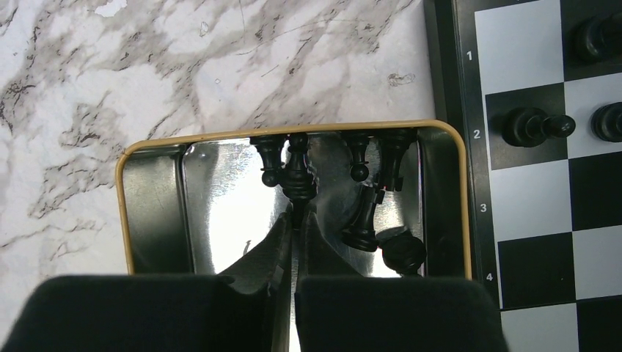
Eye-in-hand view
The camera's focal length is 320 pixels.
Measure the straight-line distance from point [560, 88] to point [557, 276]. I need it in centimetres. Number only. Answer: 8.1
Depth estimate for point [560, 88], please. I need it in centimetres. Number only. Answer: 12.8
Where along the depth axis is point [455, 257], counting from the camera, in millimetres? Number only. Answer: 113
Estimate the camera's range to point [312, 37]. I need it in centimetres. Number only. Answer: 14.5
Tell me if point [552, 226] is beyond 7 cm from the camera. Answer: Yes
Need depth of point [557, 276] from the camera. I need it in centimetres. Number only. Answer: 13.8
